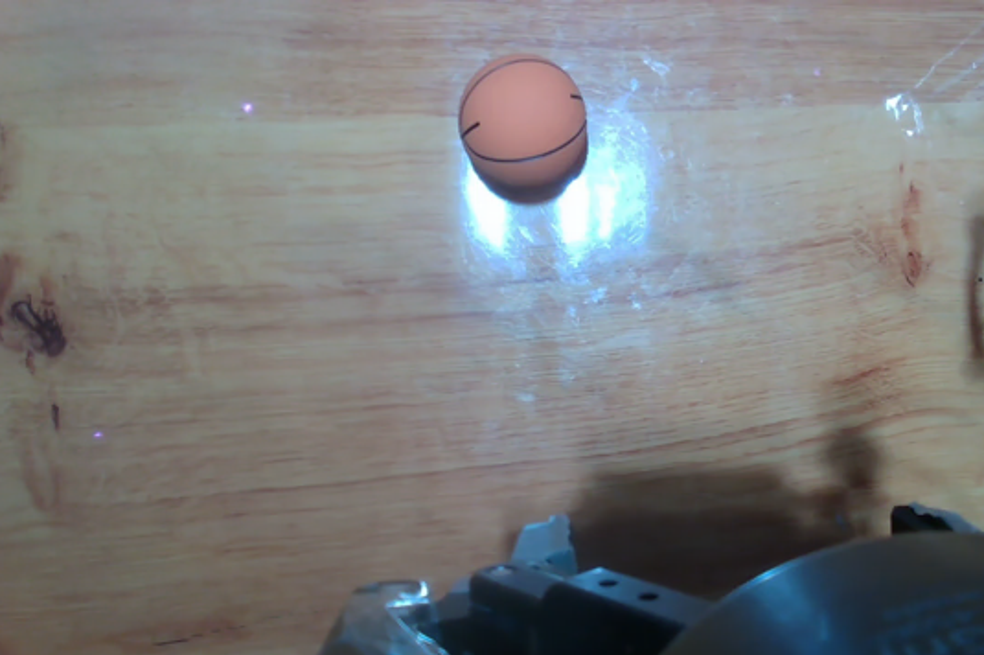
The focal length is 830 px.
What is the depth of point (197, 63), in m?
0.422
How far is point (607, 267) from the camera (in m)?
0.425
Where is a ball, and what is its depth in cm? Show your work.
Location: (523, 109)
Endpoints: (522, 56), (522, 188)
Span in the image = 188 - 56 = 132 px
Physical span ≈ 5.8 cm
Distance from the camera = focal length × physical span / span in the image = 830 × 5.8 / 132 = 36.5 cm
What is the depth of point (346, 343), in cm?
42.7
